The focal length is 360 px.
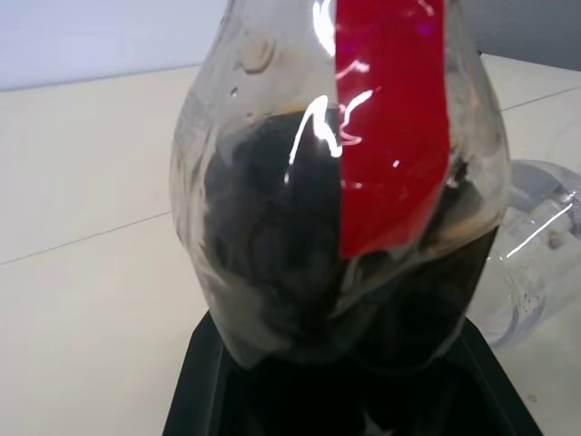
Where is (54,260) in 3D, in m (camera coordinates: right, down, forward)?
(-0.136, 0.022, 0.207)

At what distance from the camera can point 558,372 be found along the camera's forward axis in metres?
0.152

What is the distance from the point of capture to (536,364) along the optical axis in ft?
0.504

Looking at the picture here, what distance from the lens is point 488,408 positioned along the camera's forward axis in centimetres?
5.9

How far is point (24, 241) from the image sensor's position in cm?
22.1

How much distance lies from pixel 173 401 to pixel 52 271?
0.588 ft

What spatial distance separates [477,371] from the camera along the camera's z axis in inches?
2.50

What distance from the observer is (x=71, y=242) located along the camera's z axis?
0.722 feet

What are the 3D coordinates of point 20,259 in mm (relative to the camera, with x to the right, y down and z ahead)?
(-156, 22, 207)

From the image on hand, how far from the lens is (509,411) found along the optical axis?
5.8 cm

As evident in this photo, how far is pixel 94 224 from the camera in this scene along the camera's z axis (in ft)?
0.766

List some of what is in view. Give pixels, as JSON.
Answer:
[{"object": "red label", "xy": [389, 136]}, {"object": "wine glass", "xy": [536, 264]}, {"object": "bottle", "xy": [272, 228]}]
